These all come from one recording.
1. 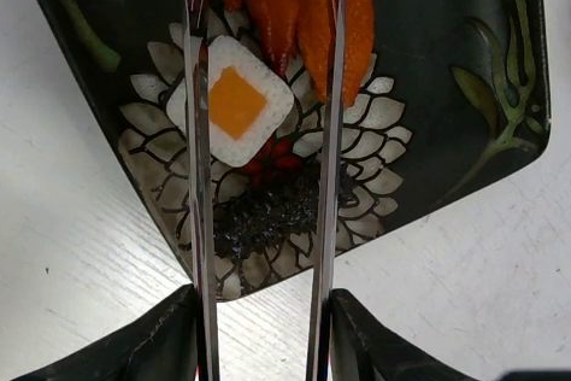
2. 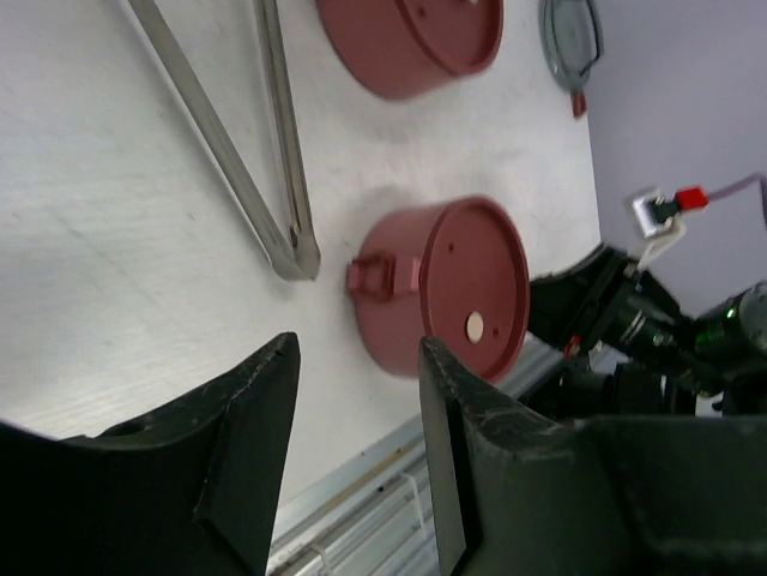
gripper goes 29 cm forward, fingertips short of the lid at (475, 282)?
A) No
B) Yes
A
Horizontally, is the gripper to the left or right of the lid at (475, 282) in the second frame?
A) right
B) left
B
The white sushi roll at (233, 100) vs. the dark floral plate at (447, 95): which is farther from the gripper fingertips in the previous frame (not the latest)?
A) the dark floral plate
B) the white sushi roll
A
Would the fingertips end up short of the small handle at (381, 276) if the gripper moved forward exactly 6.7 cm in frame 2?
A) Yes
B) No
A
